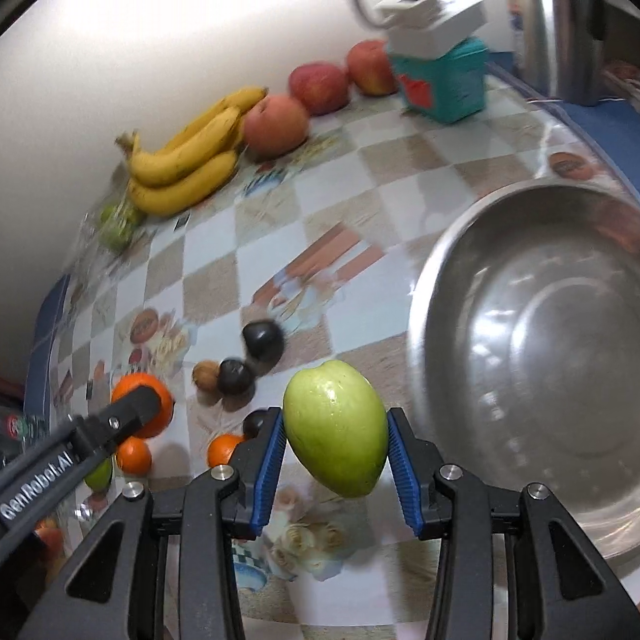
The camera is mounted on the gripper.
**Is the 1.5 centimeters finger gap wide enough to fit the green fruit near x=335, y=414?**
No.

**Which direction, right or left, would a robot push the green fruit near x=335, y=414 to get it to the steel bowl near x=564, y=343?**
Right.

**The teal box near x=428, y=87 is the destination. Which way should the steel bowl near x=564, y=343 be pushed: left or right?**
Left.

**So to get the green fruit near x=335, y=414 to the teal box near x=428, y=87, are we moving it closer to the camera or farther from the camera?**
Farther.

